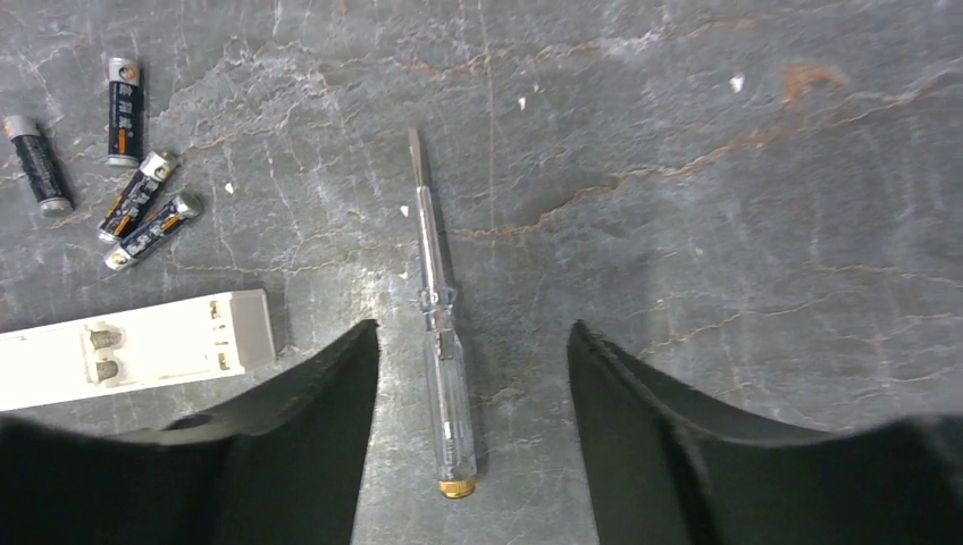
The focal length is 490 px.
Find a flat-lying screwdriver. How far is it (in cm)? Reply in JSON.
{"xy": [437, 307], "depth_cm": 18.0}
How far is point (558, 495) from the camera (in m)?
0.18
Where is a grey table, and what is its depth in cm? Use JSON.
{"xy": [738, 170], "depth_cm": 16.5}
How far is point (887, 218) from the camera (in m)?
0.16
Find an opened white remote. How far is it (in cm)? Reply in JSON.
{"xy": [136, 346], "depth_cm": 18.2}
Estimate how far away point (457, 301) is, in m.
0.18
